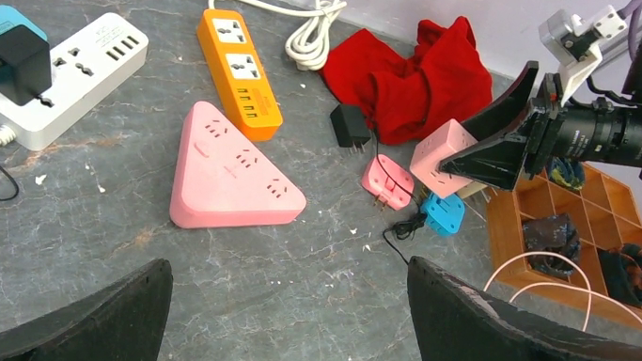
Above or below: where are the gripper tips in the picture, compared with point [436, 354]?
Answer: Above
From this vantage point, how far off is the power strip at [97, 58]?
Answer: 37.4 centimeters
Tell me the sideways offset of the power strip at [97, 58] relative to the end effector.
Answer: Left: 17.8 centimeters
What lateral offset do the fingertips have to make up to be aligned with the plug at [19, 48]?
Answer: Left: 19.6 centimeters
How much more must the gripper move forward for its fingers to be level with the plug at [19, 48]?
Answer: 20.0 centimeters
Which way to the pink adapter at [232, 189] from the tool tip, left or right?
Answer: Left
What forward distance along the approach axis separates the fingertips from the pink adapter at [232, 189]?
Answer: 17.4 centimeters
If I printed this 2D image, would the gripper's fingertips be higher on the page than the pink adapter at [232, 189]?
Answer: No
